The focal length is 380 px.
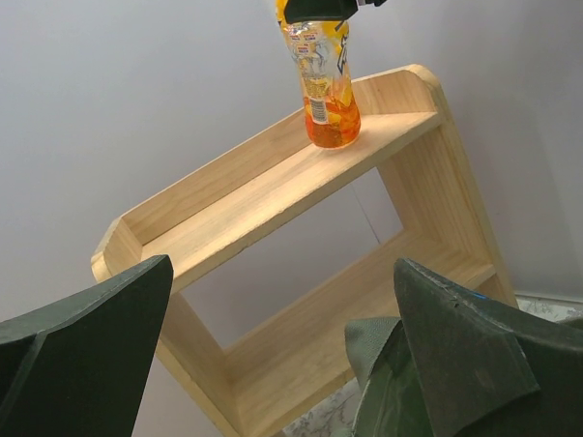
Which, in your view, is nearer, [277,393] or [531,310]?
[277,393]

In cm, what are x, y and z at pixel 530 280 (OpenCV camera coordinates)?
(45.3, 11.8, 71.9)

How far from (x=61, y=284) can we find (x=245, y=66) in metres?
0.497

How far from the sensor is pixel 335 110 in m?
0.423

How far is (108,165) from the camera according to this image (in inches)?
23.57

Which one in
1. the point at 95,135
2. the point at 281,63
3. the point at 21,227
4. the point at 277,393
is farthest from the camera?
the point at 281,63

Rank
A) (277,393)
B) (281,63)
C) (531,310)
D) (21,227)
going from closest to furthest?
(277,393) → (21,227) → (531,310) → (281,63)

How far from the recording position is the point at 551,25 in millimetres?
474

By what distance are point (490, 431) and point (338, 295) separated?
511 mm

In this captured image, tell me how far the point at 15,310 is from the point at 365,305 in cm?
50.2

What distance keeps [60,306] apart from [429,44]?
63.3 centimetres

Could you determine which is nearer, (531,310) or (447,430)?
(447,430)

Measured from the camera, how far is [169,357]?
14.78 inches

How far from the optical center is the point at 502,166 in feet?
2.043

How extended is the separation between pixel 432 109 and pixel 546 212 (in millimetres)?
352

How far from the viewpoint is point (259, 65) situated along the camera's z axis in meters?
0.738

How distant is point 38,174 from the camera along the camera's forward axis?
545mm

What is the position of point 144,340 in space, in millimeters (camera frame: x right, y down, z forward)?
(-47, 39, 121)

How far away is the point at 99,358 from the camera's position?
9.1 cm

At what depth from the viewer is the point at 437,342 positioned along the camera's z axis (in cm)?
10.8

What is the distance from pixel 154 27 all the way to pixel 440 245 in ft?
1.922

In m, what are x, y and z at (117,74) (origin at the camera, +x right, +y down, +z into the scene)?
(-0.281, -0.232, 0.604)

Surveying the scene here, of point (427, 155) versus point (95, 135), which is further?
point (95, 135)
